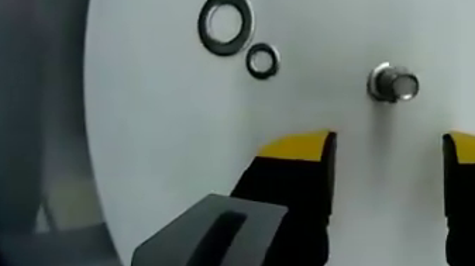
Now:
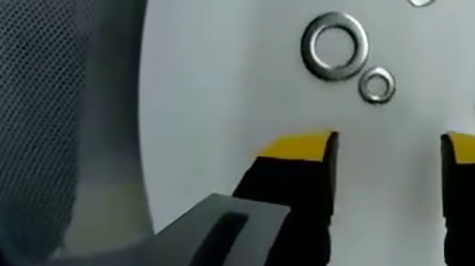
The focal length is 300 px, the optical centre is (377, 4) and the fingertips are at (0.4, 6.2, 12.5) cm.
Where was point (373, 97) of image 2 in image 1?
[259, 70]
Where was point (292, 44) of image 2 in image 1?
[193, 24]
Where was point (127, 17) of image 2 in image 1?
[76, 14]
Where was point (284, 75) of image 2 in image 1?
[191, 57]
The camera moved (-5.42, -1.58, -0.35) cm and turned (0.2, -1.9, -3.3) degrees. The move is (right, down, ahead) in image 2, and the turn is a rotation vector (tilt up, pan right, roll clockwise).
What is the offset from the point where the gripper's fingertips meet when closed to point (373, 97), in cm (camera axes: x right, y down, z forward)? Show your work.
Same point in image 1: (259, 70)
Lens distortion: too large to triangulate
Depth ≈ 14.8 cm
Right of the camera = (x - centre x) × depth / focal length = (373 - 377) × 14.8 / 300 = -0.2 cm
Down from the camera = (y - centre y) × depth / focal length = (97 - 4) × 14.8 / 300 = 4.6 cm
Offset = (right, down, depth) - fingertips = (-0.2, 4.6, 14.8) - (0.4, 6.2, 12.5) = (-0.6, -1.6, 2.3) cm
Between the fingers? no
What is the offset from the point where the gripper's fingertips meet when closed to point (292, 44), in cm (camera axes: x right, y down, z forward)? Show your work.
Same point in image 1: (193, 24)
Lens distortion: too large to triangulate
Depth ≈ 15.3 cm
Right of the camera ≈ -4.5 cm
Down from the camera ≈ 2.1 cm
Offset = (right, down, depth) - fingertips = (-4.5, 2.1, 15.3) - (0.4, 6.2, 12.5) = (-4.9, -4.1, 2.8) cm
Between the fingers? no
